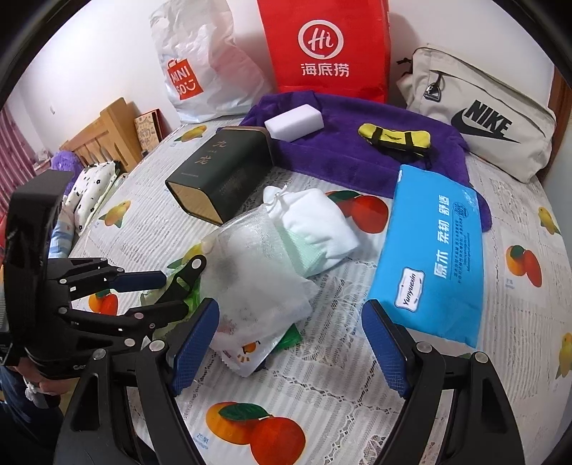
Range to the strap seen at (186, 275)? Roughly is fine. Spell it out. Answer "absent" if you can't see it.
Answer:
Eighteen centimetres
Taking depth into account, what's the distance between the blue tissue pack seen at (436, 250) and the spot at pixel (139, 160)? Roughly is fine. Spell it out. Answer "absent" if you can't see it.
Answer:
One hundred seven centimetres
